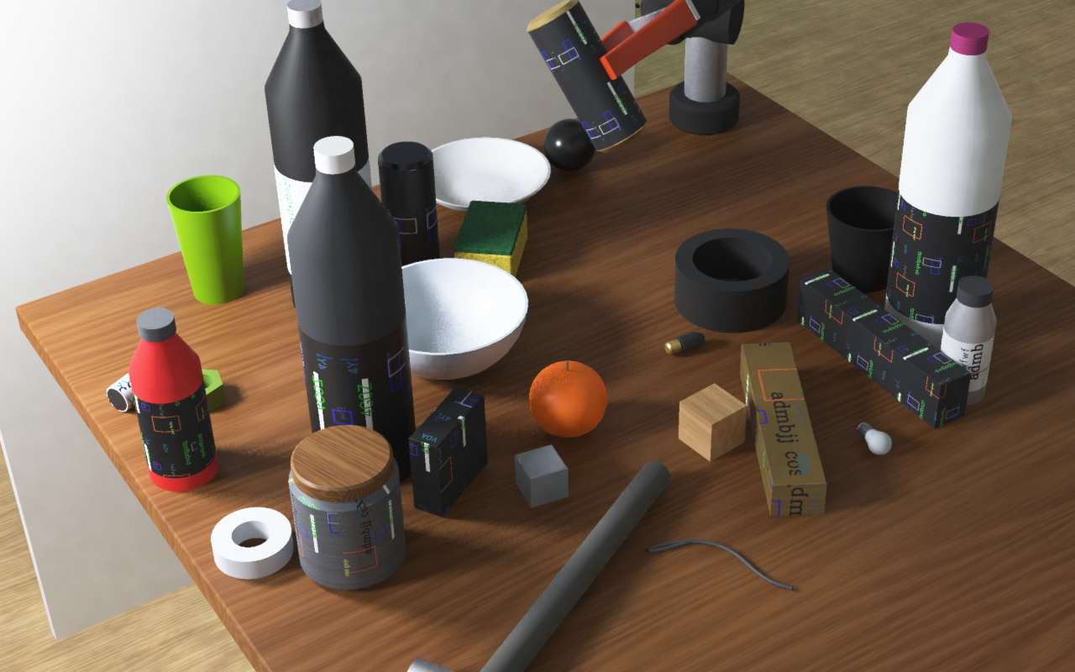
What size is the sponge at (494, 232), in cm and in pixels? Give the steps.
Physical size ≈ 6.5 cm
Endpoints: (463, 223), (525, 242)
Apparent size = √((525 - 463)² + (242 - 223)²) = 65 px
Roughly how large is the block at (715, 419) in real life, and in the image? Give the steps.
Physical size ≈ 6.5 cm
Endpoints: (680, 439), (744, 404)
Apparent size = √((744 - 680)² + (439 - 404)²) = 73 px
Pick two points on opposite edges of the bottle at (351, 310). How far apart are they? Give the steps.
Physical size ≈ 8.6 cm
Endpoints: (296, 315), (404, 306)
Apparent size = √((404 - 296)² + (315 - 306)²) = 108 px
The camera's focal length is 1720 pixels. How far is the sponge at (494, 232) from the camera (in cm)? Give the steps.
Distance = focal length · physical size / apparent size = 1720 · 6.5 / 65 = 172.0 cm
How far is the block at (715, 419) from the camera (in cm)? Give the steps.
Distance = focal length · physical size / apparent size = 1720 · 6.5 / 73 = 153.2 cm
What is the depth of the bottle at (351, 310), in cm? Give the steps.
Distance = focal length · physical size / apparent size = 1720 · 8.6 / 108 = 137.0 cm
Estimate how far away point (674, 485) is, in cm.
144.9
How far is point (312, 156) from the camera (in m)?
1.547
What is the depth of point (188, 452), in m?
1.437
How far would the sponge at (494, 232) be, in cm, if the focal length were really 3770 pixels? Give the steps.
Distance = focal length · physical size / apparent size = 3770 · 6.5 / 65 = 377.0 cm
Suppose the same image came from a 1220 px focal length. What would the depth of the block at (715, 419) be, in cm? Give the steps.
Distance = focal length · physical size / apparent size = 1220 · 6.5 / 73 = 108.6 cm
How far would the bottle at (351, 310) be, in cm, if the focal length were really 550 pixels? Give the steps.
Distance = focal length · physical size / apparent size = 550 · 8.6 / 108 = 43.8 cm
